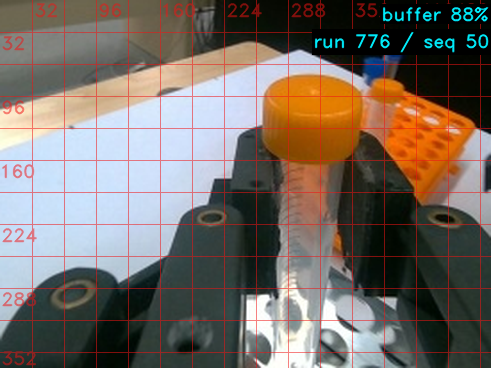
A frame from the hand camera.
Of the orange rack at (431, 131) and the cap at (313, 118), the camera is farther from the orange rack.
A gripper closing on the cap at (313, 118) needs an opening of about 2.2 cm.
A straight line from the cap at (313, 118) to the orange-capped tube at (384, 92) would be 19.3 cm long.
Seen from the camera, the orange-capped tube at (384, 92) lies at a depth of 25.7 cm.
